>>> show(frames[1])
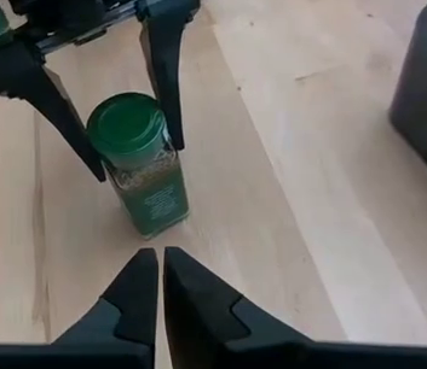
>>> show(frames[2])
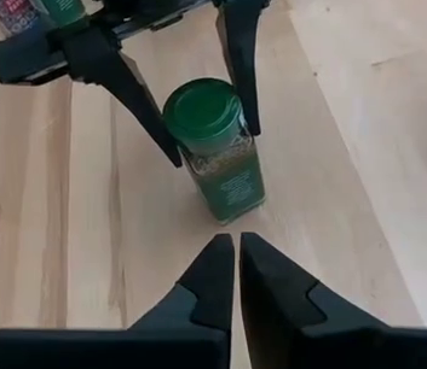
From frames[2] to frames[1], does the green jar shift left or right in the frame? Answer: left
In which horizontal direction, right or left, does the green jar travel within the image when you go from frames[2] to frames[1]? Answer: left
